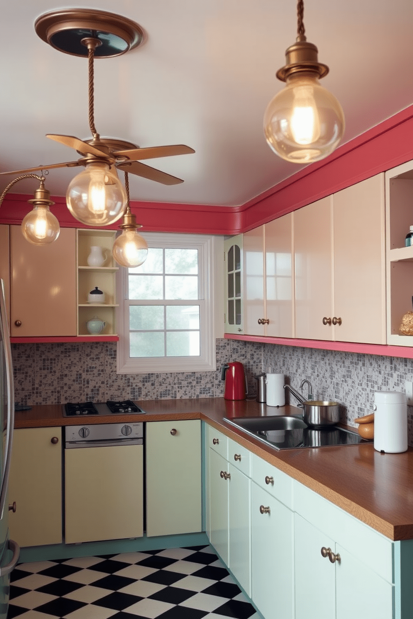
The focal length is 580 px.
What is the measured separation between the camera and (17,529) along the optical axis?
12.2 feet

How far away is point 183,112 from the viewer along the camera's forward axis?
8.13ft

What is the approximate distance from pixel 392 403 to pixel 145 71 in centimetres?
169

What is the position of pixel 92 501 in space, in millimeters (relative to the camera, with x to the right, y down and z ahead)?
(-751, 1265, 3822)

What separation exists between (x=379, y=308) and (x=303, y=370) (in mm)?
1555

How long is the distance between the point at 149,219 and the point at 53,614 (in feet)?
8.73

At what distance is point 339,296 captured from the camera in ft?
9.25

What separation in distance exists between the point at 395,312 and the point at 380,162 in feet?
2.11

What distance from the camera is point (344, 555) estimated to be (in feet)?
6.58

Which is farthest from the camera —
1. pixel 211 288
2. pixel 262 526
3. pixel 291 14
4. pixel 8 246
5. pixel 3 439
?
pixel 211 288

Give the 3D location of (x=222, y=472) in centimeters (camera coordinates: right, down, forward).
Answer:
(10, 98, 348)

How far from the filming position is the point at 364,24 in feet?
5.76

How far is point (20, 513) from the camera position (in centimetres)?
372

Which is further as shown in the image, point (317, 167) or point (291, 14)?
point (317, 167)

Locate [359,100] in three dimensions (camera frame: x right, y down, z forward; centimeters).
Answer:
(61, -84, 231)

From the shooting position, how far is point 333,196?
2.88 m

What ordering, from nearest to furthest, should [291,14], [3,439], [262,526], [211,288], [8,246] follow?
[291,14] → [3,439] → [262,526] → [8,246] → [211,288]

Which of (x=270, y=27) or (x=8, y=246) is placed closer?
(x=270, y=27)

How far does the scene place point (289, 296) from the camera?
344cm

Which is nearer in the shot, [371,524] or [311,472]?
[371,524]

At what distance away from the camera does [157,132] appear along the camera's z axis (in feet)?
9.00

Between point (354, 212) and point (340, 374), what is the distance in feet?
3.73

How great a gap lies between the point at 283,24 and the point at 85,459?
2.96 m
